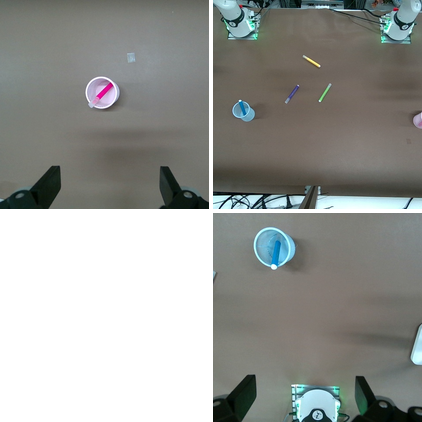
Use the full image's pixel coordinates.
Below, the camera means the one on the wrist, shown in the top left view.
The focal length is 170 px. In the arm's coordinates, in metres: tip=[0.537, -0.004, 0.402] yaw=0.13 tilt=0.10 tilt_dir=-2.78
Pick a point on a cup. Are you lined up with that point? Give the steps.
Cup: at (95, 88)
Where the gripper would land: (130, 111)
Offset right in the image ~ -0.103 m
Offset up in the image ~ 0.080 m
Image right, in the arm's axes = (cos(yaw), sin(yaw)) = (cos(0.13), sin(0.13)) = (0.992, 0.130)
Image up, in the arm's axes = (-sin(yaw), cos(yaw)) = (-0.130, 0.992)
Move = offset right * image right + offset up * image up = -0.103 * (0.992, 0.130) + 0.080 * (-0.130, 0.992) = (-0.113, 0.066) m
Goal = tip + move = (0.537, -0.004) + (-0.113, 0.066) = (0.424, 0.062) m
Length of the move = sqrt((-0.113)**2 + 0.066**2) = 0.131 m
Lined up (within 0.02 m)? 0.131 >= 0.02, so no
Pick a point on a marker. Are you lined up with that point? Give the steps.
Marker: at (104, 92)
Where the gripper would land: (130, 111)
Offset right in the image ~ -0.074 m
Offset up in the image ~ 0.066 m
Image right, in the arm's axes = (cos(yaw), sin(yaw)) = (cos(0.13), sin(0.13)) = (0.992, 0.130)
Image up, in the arm's axes = (-sin(yaw), cos(yaw)) = (-0.130, 0.992)
Move = offset right * image right + offset up * image up = -0.074 * (0.992, 0.130) + 0.066 * (-0.130, 0.992) = (-0.082, 0.056) m
Goal = tip + move = (0.537, -0.004) + (-0.082, 0.056) = (0.455, 0.052) m
Length of the move = sqrt((-0.082)**2 + 0.056**2) = 0.099 m
Lined up (within 0.02 m)? 0.099 >= 0.02, so no
